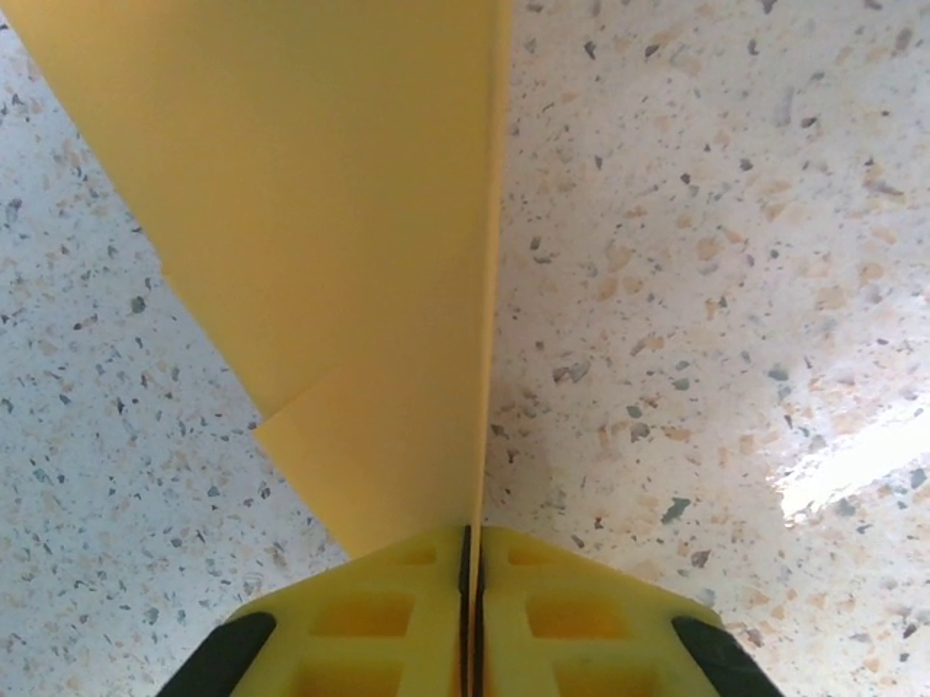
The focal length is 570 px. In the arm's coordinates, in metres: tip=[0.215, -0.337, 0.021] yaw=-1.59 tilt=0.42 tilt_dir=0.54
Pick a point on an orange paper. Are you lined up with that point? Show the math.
Orange paper: at (350, 262)
Spot straight below the gripper: (485, 529)
Error right in the picture ≈ -0.023 m
Error up in the picture ≈ 0.048 m
Picture right, in the arm's axes = (cos(yaw), sin(yaw)) = (cos(-1.59), sin(-1.59)) = (-0.019, -1.000)
Picture up, in the arm's axes = (-sin(yaw), cos(yaw)) = (1.000, -0.019)
Move = error right * picture right + error up * picture up = -0.023 * (-0.019, -1.000) + 0.048 * (1.000, -0.019) = (0.048, 0.022) m
New position = tip + move = (0.215, -0.337) + (0.048, 0.022) = (0.263, -0.315) m
Length of the move = sqrt(0.048^2 + 0.022^2) = 0.053 m
Lined up (within 0.02 m)? 0.053 >= 0.02, so no
